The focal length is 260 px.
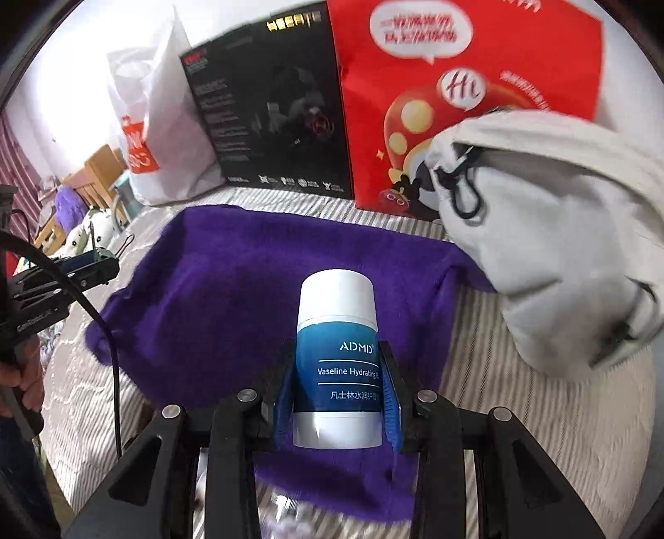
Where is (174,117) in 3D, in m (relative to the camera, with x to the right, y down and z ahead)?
(-0.217, -0.220, 0.234)

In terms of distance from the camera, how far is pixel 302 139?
0.25m

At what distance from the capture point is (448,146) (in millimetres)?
136

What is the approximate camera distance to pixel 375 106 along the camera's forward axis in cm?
17.6

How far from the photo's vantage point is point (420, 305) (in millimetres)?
200

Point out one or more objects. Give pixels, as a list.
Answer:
- striped curtain (15, 165)

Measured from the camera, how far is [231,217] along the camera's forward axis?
26.3cm

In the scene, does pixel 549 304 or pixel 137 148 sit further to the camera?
pixel 137 148

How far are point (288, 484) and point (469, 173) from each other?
215 mm

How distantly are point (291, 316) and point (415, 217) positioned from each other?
16.2cm

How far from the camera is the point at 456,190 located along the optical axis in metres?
0.14

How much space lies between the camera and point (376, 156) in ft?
0.71

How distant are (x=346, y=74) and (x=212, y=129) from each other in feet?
0.70

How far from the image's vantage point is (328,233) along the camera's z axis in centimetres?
22.9

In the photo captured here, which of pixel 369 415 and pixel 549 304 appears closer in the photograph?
pixel 369 415

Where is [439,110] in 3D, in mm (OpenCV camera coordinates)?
(79, -132, 152)

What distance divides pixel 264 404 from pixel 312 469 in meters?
0.11
